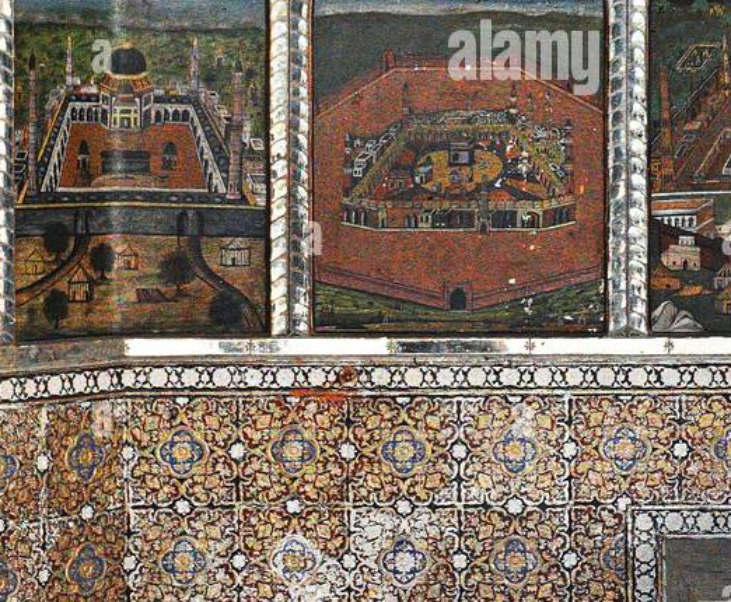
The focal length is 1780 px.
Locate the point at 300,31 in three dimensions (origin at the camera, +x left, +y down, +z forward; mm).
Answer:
(291, -1193, 7883)

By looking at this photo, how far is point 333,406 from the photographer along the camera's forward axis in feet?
25.9

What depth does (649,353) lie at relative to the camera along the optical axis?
7858mm

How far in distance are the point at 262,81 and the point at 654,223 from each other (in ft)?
6.10

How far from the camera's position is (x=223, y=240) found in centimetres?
801

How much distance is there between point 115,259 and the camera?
7973mm

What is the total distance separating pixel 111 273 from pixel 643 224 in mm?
2359

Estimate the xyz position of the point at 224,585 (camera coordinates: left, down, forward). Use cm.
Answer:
(60, 122, 792)

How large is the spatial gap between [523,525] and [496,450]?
34cm

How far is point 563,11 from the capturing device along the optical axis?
788 centimetres

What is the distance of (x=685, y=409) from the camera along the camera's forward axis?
785 cm

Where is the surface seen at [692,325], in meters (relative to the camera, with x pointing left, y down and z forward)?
(-1.45, 0.11, 7.89)

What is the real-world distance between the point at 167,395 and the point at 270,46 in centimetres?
159

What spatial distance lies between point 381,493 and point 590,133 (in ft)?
6.01

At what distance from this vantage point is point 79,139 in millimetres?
7879

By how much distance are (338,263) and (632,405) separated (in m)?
1.44

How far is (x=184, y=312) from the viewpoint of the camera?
26.2ft

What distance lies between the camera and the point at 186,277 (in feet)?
26.2
